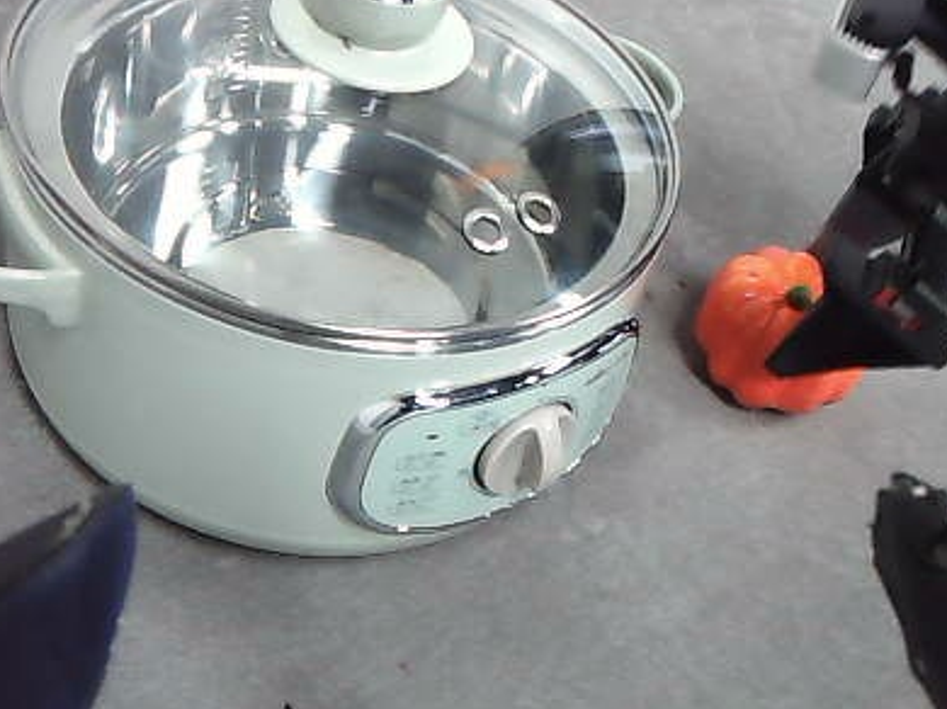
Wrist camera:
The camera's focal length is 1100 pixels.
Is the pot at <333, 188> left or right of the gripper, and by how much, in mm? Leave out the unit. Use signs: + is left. 84
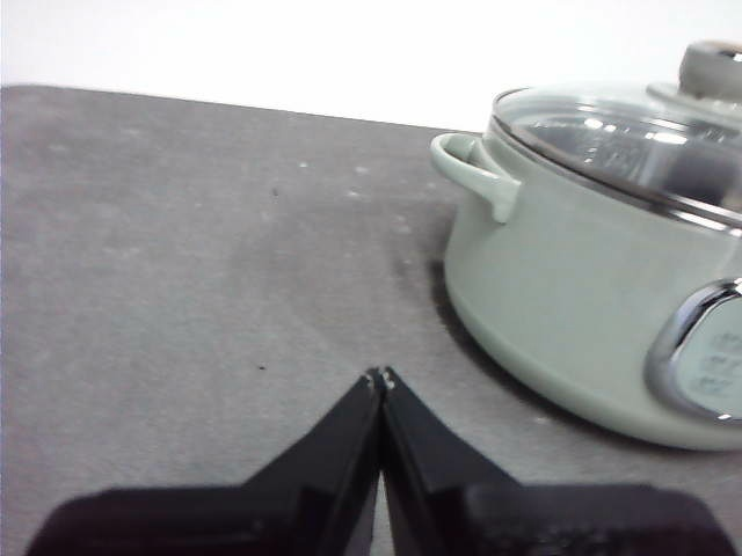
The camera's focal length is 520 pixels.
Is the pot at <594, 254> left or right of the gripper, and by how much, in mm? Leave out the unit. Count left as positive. -101
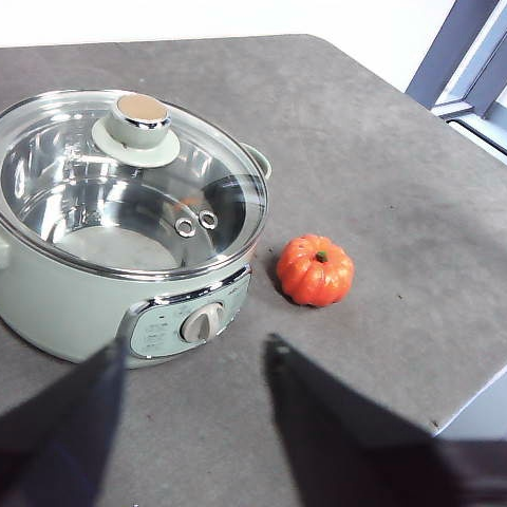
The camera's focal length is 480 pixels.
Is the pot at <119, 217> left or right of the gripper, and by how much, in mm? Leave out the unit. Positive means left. 85
